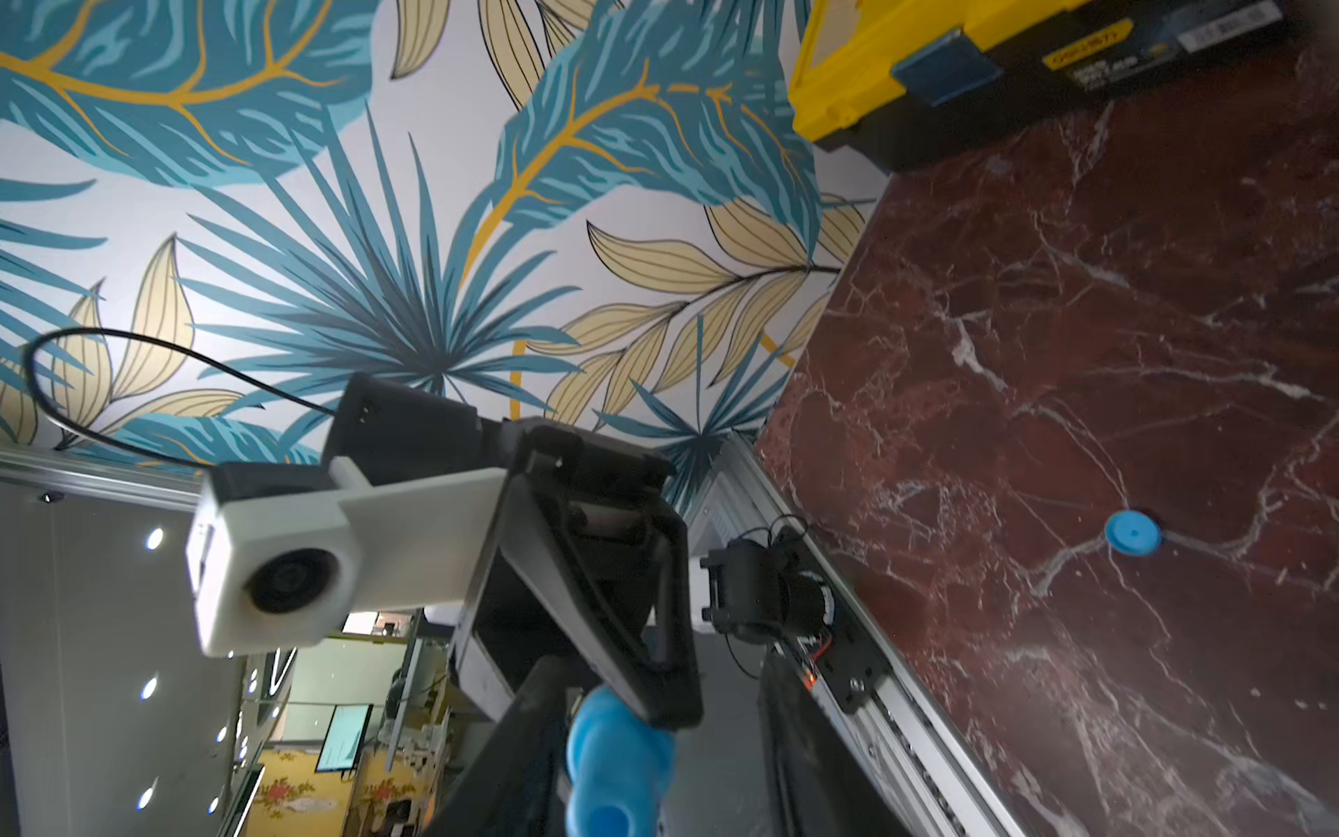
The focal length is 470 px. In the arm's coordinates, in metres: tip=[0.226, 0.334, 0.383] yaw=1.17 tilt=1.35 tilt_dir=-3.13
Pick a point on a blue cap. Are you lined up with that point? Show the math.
Blue cap: at (1132, 530)
Where the gripper would land if lowered vertically: (1306, 753)
Error right in the picture: about -0.012 m
Error up in the picture: about 0.115 m
Picture right, in the arm's axes = (cos(yaw), sin(yaw)) = (cos(1.17), sin(1.17)) = (0.390, 0.921)
Picture up, in the arm's axes = (-sin(yaw), cos(yaw)) = (-0.921, 0.390)
Move = error right * picture right + error up * picture up = -0.012 * (0.390, 0.921) + 0.115 * (-0.921, 0.390) = (-0.111, 0.034) m
Goal = tip + move = (0.226, 0.334) + (-0.111, 0.034) = (0.115, 0.368) m
Length of the move = sqrt((-0.111)^2 + 0.034^2) = 0.116 m
Lined up (within 0.02 m)? 0.116 >= 0.02, so no
